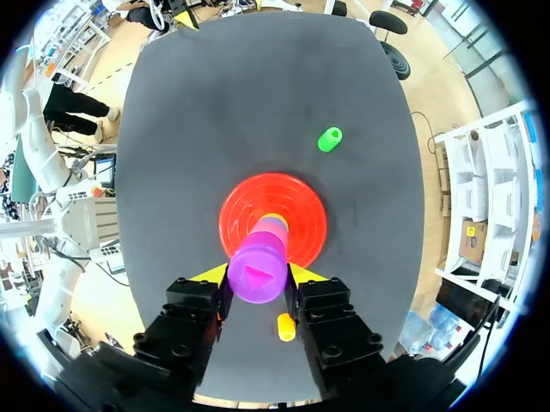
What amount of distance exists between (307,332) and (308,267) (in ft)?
0.786

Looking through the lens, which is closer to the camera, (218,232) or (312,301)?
(312,301)

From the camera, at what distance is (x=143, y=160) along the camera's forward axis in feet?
1.014

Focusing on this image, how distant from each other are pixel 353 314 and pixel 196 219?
0.287 meters

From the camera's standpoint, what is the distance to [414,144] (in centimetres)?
26.7

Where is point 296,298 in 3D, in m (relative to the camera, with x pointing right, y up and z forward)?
(0.017, -0.053, 0.087)

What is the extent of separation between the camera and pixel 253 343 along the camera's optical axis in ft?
0.971

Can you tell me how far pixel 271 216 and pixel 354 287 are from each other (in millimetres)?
218

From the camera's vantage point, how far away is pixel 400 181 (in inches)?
10.76

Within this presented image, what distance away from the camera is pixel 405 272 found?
10.76 inches

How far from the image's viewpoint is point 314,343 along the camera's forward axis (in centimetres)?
5.1

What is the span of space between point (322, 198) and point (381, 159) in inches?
5.53

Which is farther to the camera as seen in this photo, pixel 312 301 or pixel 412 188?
pixel 412 188

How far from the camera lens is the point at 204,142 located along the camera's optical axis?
0.983 ft

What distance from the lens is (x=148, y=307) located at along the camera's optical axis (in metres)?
0.314

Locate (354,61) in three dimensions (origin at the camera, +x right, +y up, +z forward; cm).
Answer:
(19.7, 30.6, 27.4)

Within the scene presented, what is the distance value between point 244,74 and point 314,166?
8.95 inches

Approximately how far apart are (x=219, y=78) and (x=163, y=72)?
0.165 meters

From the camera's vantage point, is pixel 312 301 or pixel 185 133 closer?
pixel 312 301

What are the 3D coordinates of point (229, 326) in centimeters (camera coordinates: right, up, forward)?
(-7.2, -25.7, 29.9)

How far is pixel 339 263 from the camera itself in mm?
285
